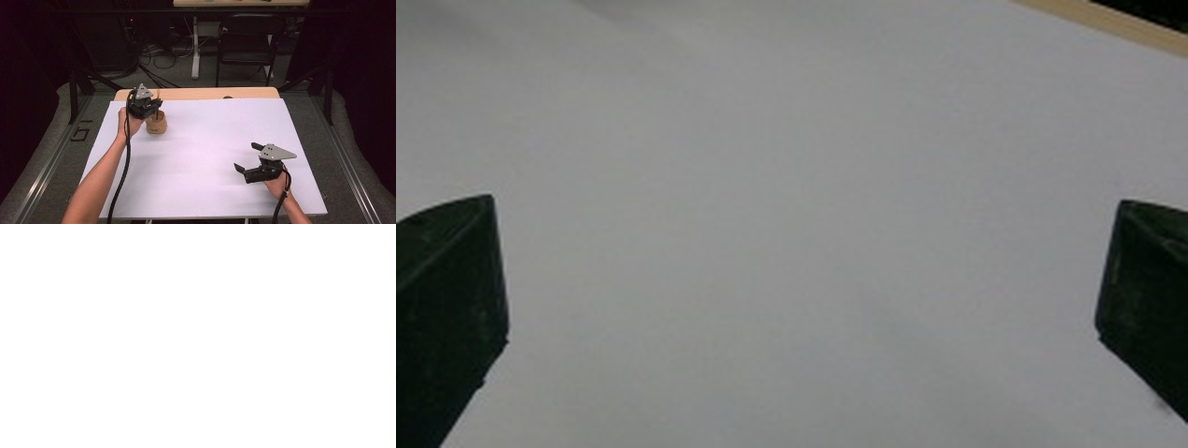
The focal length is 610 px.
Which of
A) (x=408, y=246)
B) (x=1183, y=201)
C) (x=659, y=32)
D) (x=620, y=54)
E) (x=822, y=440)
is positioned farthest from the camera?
(x=659, y=32)

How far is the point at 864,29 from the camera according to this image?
357 millimetres

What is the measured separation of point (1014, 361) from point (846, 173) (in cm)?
10.0

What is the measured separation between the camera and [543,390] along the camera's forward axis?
0.579 feet

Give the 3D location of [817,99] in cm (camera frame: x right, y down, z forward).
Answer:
(1.2, -6.1, 29.8)

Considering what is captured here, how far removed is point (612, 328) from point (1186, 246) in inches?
6.28

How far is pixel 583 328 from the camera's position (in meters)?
0.19

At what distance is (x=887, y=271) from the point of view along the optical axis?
0.728 feet

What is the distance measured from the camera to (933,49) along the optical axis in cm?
34.5

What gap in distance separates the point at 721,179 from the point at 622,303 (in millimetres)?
72

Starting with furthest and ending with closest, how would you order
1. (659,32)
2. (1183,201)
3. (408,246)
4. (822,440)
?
1. (659,32)
2. (1183,201)
3. (822,440)
4. (408,246)

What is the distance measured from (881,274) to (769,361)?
0.06 m

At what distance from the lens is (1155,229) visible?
82mm

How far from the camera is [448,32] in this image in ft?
1.04

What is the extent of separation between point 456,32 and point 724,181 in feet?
0.64

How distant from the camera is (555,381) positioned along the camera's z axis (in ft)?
0.59

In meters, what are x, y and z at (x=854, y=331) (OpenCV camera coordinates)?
(0.020, 0.034, 0.203)

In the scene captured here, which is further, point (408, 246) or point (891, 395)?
point (891, 395)

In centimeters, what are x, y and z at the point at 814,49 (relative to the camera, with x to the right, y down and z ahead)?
(1.2, -9.7, 33.5)

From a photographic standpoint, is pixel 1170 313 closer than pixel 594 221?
Yes

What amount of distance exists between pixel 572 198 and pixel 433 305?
17.0 centimetres

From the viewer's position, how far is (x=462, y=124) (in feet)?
0.86

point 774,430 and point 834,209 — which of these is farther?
point 834,209
